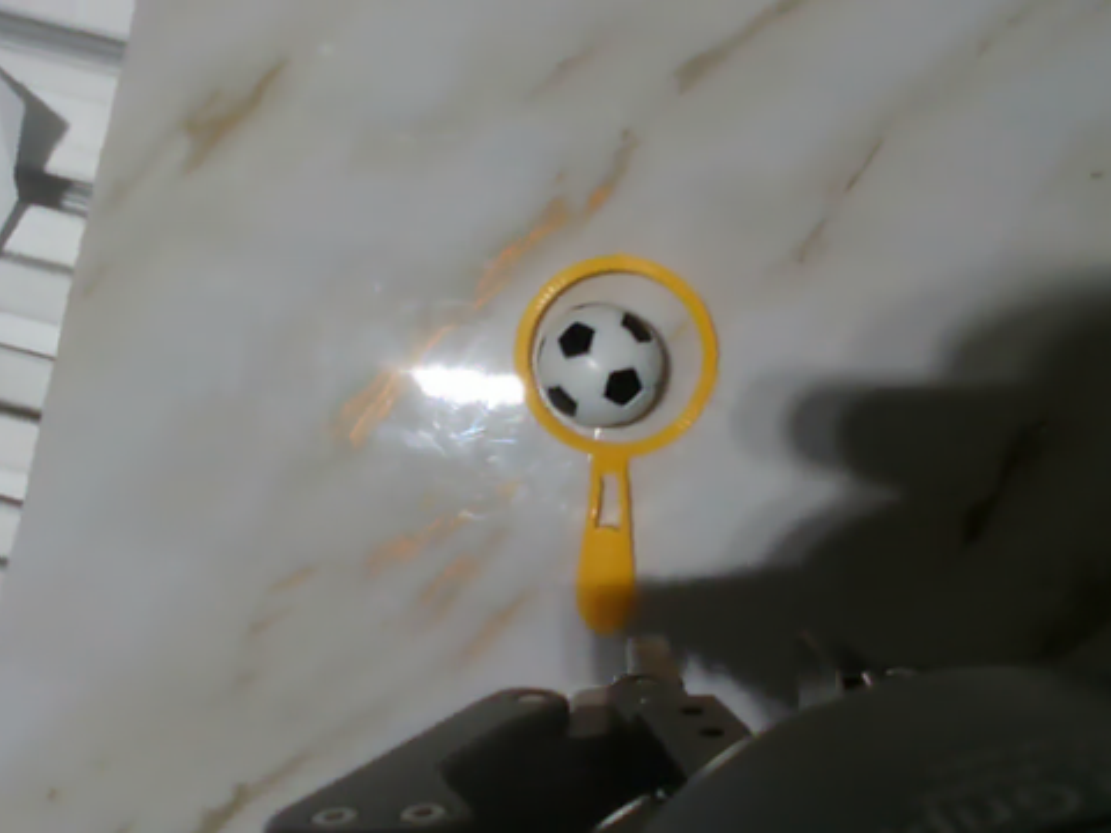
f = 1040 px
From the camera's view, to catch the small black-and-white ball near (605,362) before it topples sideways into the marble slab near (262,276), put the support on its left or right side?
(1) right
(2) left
(2) left
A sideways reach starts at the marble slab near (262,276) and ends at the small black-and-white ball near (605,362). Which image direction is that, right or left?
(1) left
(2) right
(2) right
